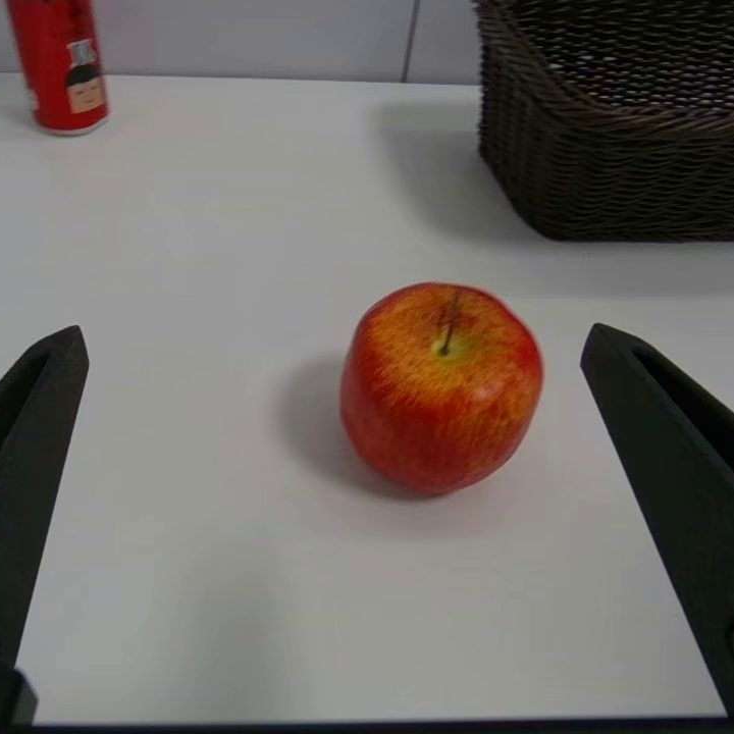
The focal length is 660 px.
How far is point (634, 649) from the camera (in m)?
0.228
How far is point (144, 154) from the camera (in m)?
0.464
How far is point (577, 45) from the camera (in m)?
0.492
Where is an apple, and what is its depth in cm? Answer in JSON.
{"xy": [441, 387], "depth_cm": 23.1}
